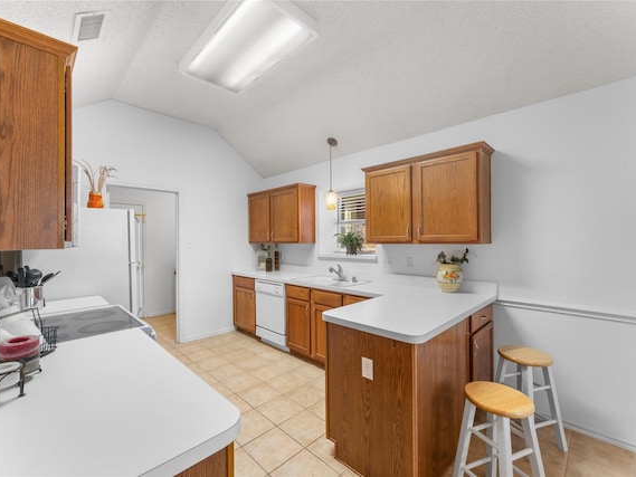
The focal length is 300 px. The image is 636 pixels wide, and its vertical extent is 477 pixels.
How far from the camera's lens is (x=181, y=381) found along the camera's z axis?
3.42ft

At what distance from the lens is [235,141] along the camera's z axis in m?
4.39

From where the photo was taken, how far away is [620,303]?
2.14 meters

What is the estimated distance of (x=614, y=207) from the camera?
2.16 m

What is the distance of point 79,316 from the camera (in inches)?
78.0

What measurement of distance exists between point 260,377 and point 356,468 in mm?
1491

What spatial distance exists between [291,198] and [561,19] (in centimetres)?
296

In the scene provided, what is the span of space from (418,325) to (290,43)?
7.35 ft

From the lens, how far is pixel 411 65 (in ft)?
8.12

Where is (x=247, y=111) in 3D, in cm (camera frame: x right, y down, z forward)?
(-87, -156, 360)

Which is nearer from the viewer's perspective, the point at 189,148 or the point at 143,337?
the point at 143,337

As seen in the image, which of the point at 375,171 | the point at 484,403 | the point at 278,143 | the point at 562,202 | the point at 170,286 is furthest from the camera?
the point at 170,286

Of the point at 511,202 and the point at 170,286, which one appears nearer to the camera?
the point at 511,202

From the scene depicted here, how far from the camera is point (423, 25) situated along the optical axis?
2127mm

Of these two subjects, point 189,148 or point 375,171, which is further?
point 189,148

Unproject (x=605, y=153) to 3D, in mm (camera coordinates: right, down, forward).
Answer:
(2038, -604, 2195)

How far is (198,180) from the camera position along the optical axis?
13.8 feet

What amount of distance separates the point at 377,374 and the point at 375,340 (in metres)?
0.19

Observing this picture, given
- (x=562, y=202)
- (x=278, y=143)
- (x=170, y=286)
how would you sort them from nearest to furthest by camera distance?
(x=562, y=202) < (x=278, y=143) < (x=170, y=286)

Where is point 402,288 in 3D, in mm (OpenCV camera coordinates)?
(848, 506, 3028)

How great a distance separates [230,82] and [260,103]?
0.52 m

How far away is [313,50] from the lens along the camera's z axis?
8.09ft

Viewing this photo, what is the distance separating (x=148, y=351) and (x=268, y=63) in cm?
240
